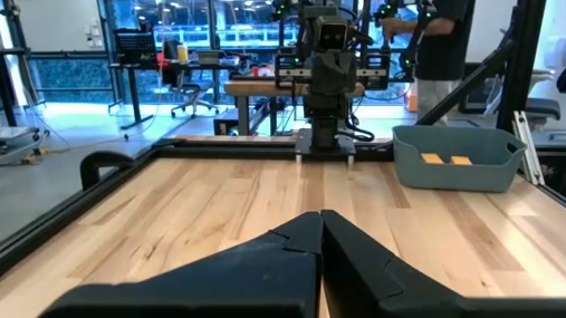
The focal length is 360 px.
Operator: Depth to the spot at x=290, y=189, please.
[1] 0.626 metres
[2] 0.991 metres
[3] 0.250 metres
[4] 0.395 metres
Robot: 1
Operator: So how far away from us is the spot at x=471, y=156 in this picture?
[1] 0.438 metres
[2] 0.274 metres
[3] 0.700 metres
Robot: 3
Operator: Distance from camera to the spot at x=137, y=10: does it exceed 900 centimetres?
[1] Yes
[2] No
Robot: 2
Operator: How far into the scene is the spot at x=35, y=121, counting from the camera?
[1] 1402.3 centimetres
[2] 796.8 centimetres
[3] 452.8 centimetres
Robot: 3
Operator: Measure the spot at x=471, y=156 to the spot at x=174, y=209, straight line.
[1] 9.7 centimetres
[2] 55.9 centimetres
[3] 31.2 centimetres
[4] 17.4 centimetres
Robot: 2
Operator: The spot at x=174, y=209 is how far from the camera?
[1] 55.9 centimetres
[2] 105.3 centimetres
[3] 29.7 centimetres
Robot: 1
